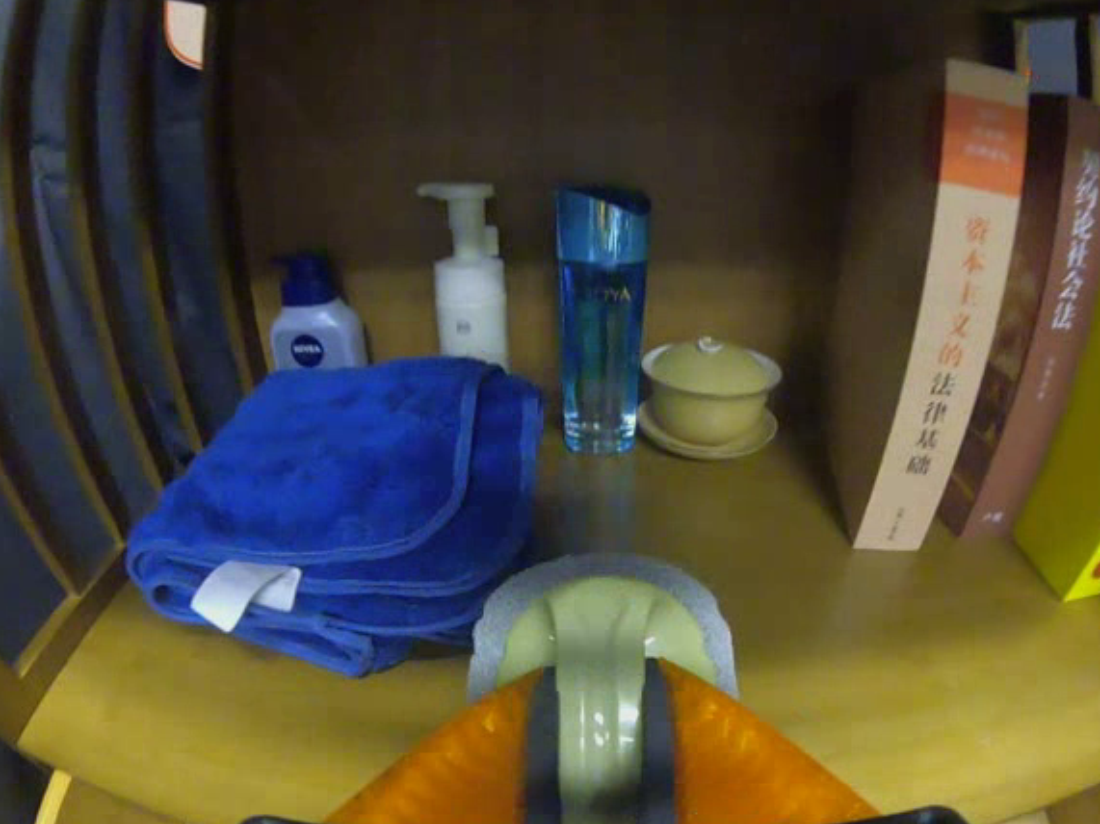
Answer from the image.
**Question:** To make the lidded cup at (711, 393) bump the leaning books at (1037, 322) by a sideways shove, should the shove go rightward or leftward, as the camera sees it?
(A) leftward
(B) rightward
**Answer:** B

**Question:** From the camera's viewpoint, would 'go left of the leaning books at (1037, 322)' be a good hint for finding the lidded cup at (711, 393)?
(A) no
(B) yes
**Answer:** B

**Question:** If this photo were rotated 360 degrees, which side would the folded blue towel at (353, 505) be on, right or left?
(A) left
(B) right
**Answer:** A

